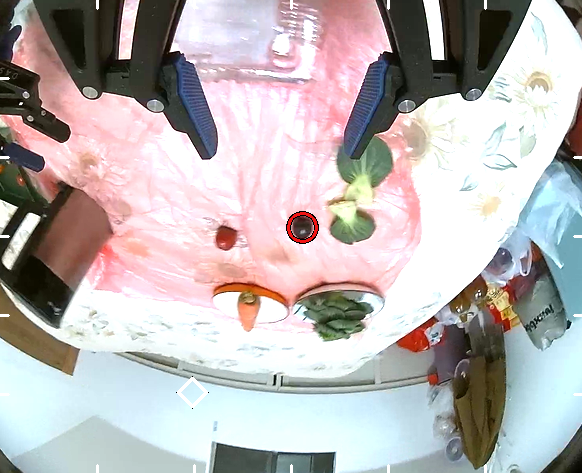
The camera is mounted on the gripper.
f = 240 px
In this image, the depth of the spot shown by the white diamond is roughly 1.55 m.
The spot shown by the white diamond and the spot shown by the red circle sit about 1.95 m from each other.
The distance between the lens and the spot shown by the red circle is 0.31 m.
